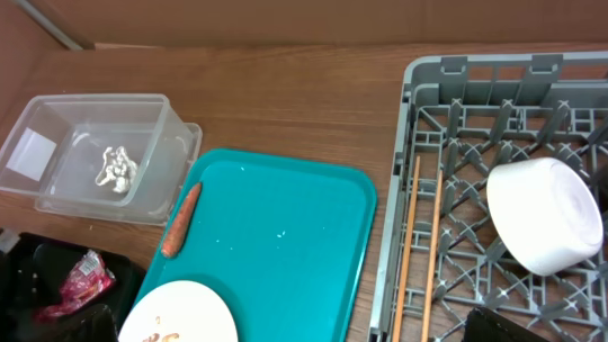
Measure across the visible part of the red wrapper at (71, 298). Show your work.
Physical size ~ 12.3 cm
Edge pixels: (51, 320), (104, 263)
Size in the image = sqrt((104 - 51)**2 + (320 - 263)**2) = 78 px
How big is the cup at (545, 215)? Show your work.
Physical size ~ 10.4 cm
Edge pixels: (520, 162), (569, 266)
Size in the image = sqrt((569 - 520)**2 + (266 - 162)**2) = 115 px
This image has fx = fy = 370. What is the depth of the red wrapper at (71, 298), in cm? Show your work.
Depth = focal length * physical size / size in the image = 370 * 12.3 / 78 = 58.3 cm
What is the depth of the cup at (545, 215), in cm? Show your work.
Depth = focal length * physical size / size in the image = 370 * 10.4 / 115 = 33.5 cm
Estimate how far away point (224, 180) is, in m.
0.58
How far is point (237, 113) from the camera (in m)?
0.64
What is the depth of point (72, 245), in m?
0.61
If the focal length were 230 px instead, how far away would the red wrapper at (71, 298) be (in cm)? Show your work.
Depth = focal length * physical size / size in the image = 230 * 12.3 / 78 = 36.3 cm
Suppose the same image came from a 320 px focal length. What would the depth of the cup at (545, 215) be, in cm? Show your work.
Depth = focal length * physical size / size in the image = 320 * 10.4 / 115 = 28.9 cm
